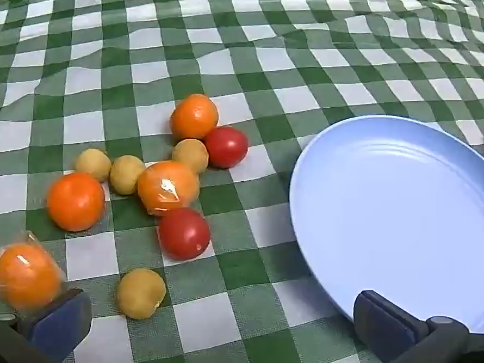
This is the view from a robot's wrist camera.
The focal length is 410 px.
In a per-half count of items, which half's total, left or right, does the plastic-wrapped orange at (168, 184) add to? left
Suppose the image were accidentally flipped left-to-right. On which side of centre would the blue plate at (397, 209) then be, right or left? left
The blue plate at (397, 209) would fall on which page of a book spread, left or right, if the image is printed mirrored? left
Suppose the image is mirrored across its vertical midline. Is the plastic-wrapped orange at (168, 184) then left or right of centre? right
